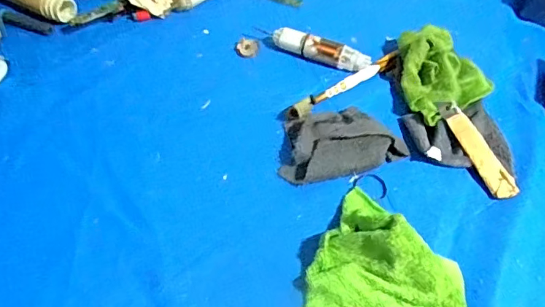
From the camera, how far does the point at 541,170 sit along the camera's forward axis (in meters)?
0.435

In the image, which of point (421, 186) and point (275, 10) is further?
point (275, 10)

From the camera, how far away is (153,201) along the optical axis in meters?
0.402

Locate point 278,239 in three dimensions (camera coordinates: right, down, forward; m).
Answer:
(0.005, 0.071, 0.383)

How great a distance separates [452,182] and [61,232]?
0.343 meters

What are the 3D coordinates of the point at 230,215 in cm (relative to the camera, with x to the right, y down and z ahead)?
(-3.6, 5.3, 39.6)

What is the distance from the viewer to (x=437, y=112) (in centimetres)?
45.3

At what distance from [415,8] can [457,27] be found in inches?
2.33

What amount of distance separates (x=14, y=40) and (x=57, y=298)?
0.305 m

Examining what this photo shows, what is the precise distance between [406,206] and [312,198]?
0.083m

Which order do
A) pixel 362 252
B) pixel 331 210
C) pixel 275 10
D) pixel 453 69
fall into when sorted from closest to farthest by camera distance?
1. pixel 362 252
2. pixel 331 210
3. pixel 453 69
4. pixel 275 10

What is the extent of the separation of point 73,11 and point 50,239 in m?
0.285

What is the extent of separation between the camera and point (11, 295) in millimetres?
347

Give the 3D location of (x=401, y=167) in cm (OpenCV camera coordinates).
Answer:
(12.0, 1.3, 43.2)

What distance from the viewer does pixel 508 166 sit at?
431mm

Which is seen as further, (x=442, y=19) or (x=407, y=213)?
(x=442, y=19)

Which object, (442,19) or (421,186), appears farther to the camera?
(442,19)

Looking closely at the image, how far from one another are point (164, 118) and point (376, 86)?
8.82 inches

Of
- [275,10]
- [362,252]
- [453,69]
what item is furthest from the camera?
[275,10]

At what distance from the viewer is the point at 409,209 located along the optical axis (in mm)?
405

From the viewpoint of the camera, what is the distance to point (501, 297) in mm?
352

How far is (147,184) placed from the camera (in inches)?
16.19

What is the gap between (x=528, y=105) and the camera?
0.482 metres
